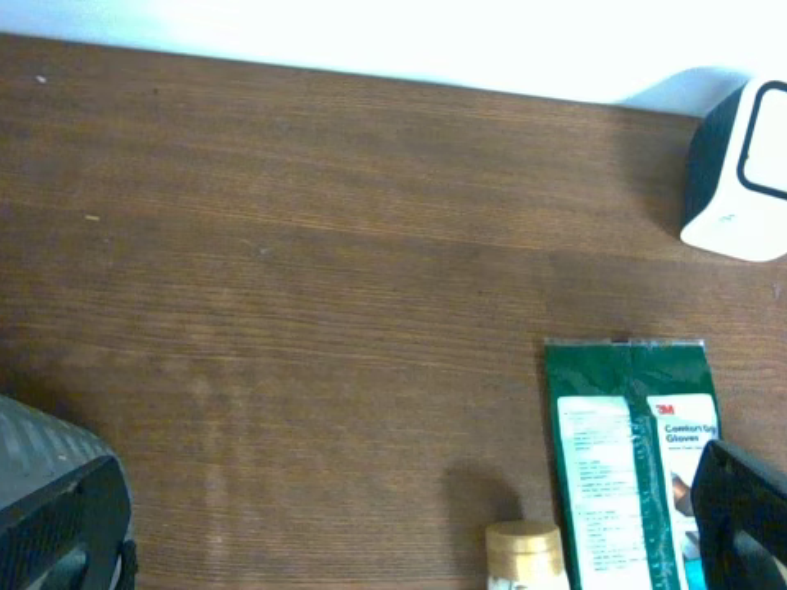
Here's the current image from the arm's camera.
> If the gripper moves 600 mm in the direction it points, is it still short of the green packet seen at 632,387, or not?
no
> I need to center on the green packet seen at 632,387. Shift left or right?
right
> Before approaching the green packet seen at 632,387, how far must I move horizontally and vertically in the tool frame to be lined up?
right 178 mm, down 168 mm
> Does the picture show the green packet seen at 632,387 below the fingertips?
no
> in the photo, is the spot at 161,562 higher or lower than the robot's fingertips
lower
